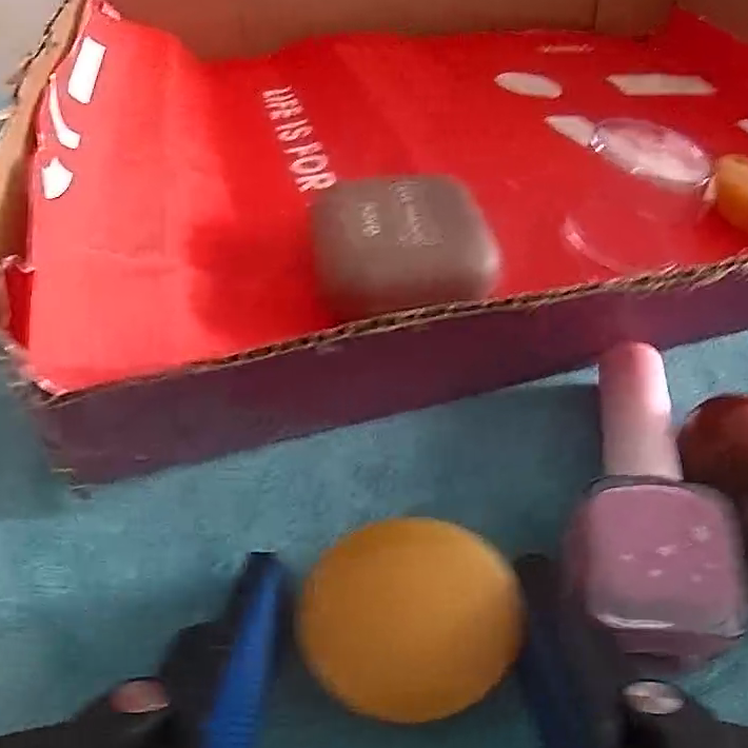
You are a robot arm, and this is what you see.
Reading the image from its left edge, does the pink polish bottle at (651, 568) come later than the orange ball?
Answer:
yes
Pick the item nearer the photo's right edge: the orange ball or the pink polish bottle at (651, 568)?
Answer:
the pink polish bottle
